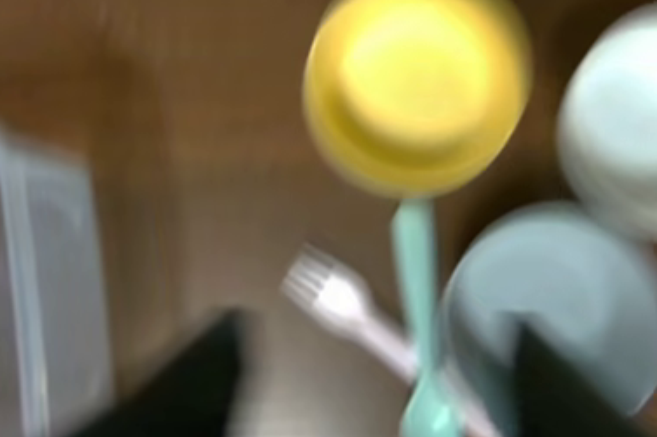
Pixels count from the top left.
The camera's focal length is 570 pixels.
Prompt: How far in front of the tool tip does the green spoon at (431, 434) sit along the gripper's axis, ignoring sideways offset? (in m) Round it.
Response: 0.16 metres forward.

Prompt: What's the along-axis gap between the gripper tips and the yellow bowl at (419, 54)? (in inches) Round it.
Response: It's 11 inches.

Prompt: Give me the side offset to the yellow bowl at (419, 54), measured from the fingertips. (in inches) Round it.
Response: Best guess: 1 inch right.

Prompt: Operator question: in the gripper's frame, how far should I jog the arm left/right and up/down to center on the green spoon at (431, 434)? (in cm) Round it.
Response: The in-plane displacement from the gripper axis to the green spoon at (431, 434) amounts to 4 centimetres right and 22 centimetres down.

